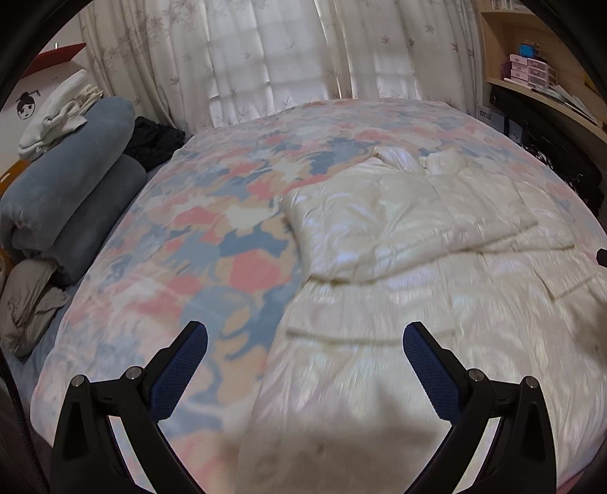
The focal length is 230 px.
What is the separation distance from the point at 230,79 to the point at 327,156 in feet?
3.246

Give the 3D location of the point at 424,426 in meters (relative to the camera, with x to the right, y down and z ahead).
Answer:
(0.100, 0.138, 0.135)

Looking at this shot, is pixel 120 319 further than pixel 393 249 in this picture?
Yes

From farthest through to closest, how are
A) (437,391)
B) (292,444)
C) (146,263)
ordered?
(146,263) > (292,444) > (437,391)

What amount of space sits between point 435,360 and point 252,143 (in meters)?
0.863

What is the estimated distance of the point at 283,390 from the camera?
0.189 meters

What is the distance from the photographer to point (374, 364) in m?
0.190

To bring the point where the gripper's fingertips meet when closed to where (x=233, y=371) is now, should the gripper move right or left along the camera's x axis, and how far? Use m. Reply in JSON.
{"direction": "left", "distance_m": 0.079}

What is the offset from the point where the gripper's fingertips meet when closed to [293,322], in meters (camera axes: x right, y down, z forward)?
(-0.009, 0.028, 0.093)

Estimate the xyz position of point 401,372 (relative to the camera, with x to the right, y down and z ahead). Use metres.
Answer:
(0.088, 0.102, 0.178)

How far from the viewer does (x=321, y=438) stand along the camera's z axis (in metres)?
0.150

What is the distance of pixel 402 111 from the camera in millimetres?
806

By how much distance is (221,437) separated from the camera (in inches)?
6.95

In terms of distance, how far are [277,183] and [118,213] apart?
604mm

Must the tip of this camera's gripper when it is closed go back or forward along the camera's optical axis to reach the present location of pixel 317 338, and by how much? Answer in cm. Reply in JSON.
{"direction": "forward", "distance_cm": 8.2}

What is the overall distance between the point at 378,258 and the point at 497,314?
0.165 meters

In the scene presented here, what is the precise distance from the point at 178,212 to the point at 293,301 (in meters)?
0.451

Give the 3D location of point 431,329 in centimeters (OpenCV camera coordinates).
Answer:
(12.7, 7.0, 19.8)

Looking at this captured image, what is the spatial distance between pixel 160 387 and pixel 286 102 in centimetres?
146.1

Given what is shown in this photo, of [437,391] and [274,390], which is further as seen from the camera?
[274,390]

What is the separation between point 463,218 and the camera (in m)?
0.264

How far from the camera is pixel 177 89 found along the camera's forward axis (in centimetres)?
91.7

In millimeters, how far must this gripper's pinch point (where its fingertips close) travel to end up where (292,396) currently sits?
104

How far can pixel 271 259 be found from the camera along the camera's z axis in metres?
0.356

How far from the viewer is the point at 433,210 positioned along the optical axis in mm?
284

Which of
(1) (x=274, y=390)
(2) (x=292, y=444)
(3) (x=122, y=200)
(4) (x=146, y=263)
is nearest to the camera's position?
(2) (x=292, y=444)
